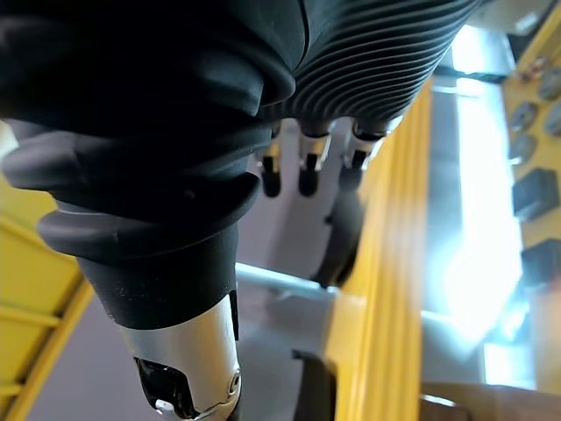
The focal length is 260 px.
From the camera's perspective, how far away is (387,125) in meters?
0.129

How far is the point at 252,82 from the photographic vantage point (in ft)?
0.183

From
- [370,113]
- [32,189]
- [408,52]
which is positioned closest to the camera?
[32,189]

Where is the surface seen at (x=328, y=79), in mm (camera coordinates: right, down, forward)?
(17, -45, 84)

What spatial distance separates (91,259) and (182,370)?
4.2cm

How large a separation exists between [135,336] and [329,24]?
3.57 inches

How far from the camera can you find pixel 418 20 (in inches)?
2.55

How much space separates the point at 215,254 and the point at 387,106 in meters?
0.088

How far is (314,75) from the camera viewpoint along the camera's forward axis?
8.3 centimetres

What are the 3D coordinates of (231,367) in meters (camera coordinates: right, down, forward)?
(-0.014, 0.046, 0.084)

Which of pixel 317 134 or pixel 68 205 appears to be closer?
pixel 68 205

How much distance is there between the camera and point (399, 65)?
80mm

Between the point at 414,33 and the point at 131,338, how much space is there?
0.108 meters

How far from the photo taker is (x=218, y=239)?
0.066 metres

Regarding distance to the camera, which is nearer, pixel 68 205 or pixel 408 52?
pixel 68 205

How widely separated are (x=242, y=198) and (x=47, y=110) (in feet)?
0.123

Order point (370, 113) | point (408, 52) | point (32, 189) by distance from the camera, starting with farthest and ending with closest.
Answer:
point (370, 113) > point (408, 52) > point (32, 189)

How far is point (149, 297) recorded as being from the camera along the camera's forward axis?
0.065 metres

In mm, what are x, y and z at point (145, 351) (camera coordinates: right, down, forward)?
(-35, 35, 71)

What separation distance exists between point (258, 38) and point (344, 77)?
1.78 inches

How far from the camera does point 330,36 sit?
67mm

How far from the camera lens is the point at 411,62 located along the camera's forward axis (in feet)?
0.261

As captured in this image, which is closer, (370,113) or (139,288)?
(139,288)
